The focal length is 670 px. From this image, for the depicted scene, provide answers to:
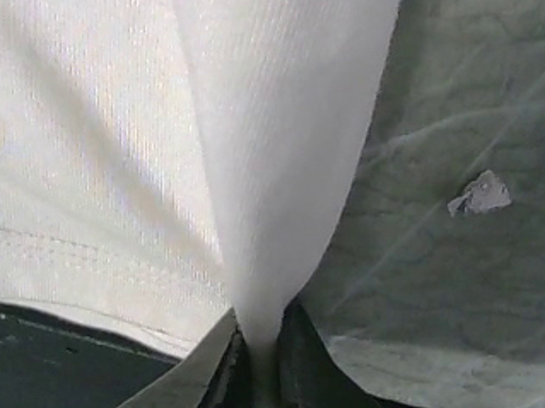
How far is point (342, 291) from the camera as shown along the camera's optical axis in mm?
138

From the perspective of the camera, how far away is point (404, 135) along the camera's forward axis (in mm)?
106

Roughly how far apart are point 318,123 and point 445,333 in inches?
2.50

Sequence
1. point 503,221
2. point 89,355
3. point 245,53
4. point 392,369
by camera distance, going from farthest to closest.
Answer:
point 89,355 > point 392,369 > point 503,221 > point 245,53

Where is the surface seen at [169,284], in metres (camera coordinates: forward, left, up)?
(0.146, 0.022, -0.018)

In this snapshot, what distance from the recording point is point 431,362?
147mm

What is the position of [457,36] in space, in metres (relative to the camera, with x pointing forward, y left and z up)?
(0.092, -0.025, 0.023)

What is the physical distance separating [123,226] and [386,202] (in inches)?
2.04

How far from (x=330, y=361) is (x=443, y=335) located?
0.044 m

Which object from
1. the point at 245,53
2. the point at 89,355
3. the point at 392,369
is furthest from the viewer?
the point at 89,355

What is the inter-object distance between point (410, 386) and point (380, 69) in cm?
8.8

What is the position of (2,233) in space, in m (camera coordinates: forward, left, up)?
(0.151, 0.060, -0.007)

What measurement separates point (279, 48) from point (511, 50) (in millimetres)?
32

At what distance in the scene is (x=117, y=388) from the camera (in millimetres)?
196

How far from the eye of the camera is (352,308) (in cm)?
14.1

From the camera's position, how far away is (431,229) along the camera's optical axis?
0.119 m

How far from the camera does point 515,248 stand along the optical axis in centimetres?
11.6

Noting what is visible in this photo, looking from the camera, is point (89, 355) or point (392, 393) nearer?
point (392, 393)

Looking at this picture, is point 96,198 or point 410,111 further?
point 96,198

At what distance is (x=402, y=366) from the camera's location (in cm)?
15.1

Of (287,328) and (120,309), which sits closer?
(287,328)

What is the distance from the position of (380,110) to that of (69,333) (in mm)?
118

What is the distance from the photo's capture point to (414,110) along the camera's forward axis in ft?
0.335
